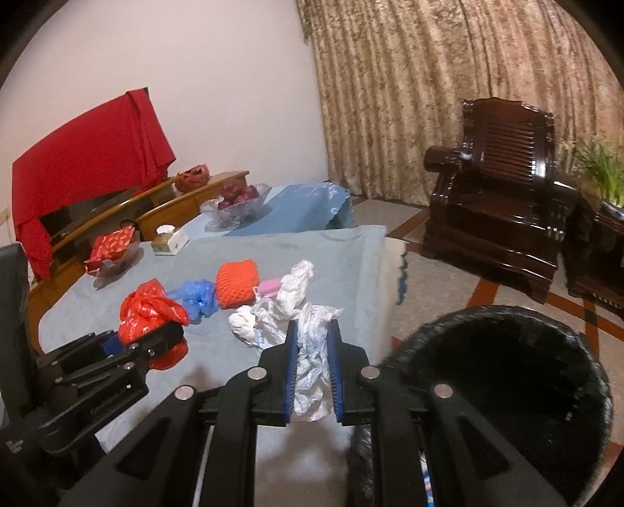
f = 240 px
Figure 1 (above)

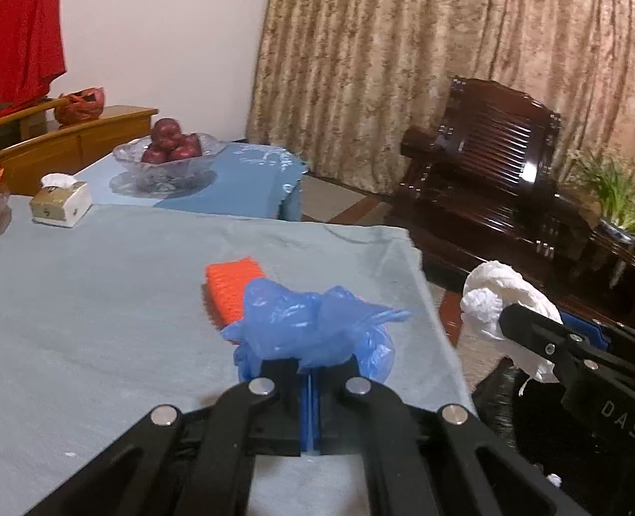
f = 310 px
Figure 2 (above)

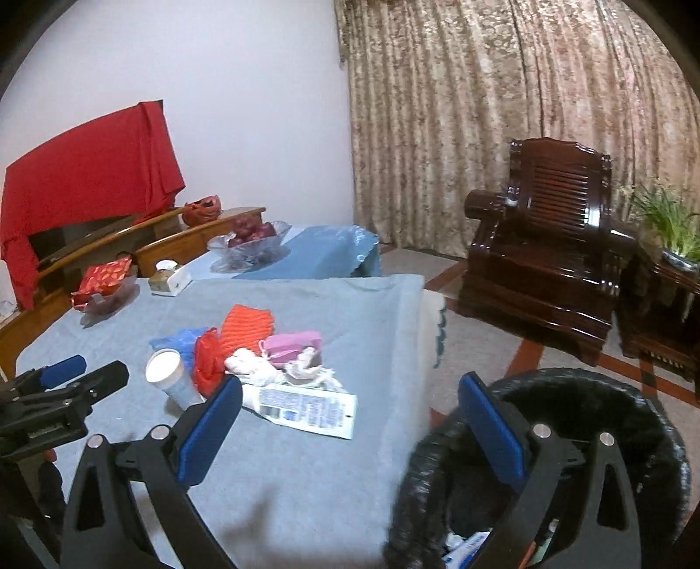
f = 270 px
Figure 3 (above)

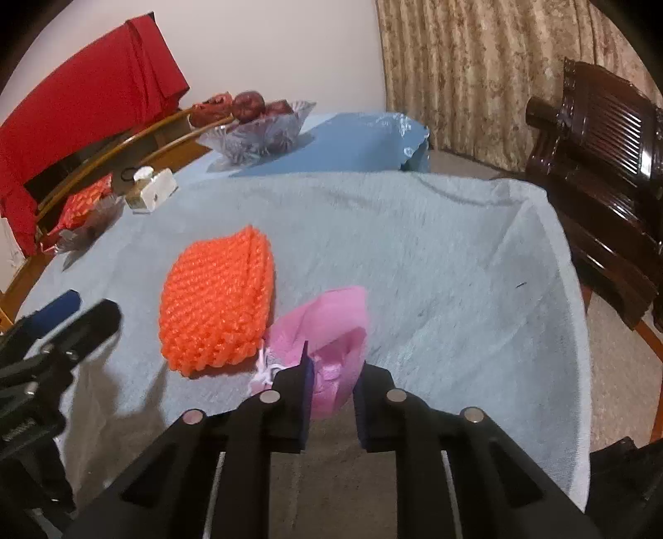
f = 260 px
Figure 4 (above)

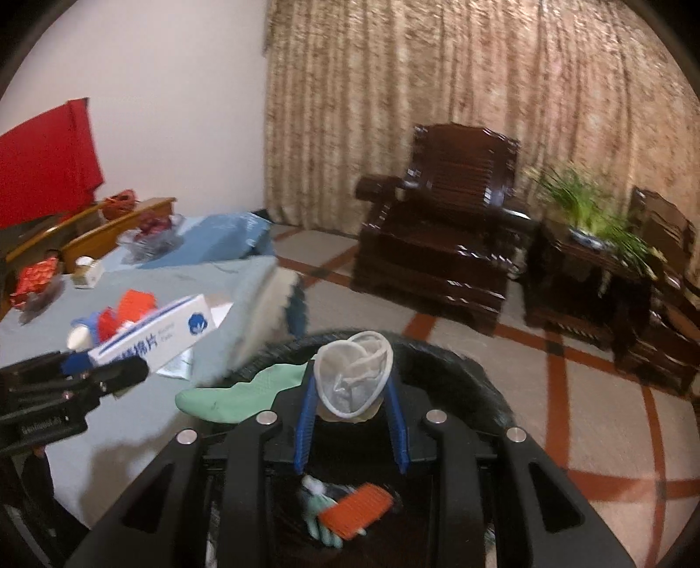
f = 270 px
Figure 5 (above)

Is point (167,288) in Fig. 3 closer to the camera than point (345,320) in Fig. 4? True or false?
false
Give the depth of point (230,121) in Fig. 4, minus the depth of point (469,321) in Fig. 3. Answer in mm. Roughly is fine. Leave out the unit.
-260
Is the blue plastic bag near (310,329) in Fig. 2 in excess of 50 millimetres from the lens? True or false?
true
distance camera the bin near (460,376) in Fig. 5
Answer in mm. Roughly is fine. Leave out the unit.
293
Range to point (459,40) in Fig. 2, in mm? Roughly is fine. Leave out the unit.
1416
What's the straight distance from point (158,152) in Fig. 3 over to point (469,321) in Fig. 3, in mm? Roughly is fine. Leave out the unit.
1831
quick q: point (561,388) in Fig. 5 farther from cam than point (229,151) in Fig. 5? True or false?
false
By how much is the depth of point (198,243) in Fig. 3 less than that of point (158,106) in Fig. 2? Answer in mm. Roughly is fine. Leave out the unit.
296
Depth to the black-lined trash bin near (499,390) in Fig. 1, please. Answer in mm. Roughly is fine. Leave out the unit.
245
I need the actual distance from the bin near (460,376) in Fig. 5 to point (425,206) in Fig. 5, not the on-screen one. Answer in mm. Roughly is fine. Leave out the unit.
1514
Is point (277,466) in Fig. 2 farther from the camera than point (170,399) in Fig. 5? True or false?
false
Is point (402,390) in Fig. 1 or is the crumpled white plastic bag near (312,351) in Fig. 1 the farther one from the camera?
crumpled white plastic bag near (312,351) in Fig. 1
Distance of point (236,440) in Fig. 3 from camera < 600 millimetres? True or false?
true
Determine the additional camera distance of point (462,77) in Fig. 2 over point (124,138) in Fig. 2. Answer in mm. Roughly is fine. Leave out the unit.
401
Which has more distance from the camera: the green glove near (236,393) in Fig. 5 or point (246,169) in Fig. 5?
point (246,169) in Fig. 5
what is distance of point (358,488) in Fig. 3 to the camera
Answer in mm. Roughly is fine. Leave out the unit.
181
